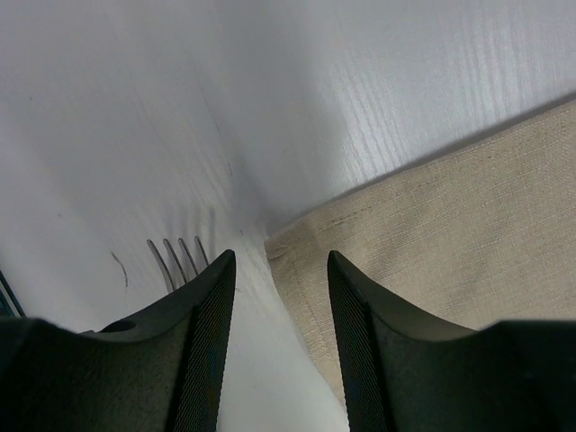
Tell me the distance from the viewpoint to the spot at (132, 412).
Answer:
5.9 cm
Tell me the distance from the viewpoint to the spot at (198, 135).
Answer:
14.7 cm
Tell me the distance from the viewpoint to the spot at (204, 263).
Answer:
17.0 cm
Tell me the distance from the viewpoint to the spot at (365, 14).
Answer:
12.9 cm
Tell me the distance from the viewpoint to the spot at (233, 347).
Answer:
18.9 cm
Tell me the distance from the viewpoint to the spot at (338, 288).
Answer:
13.2 cm
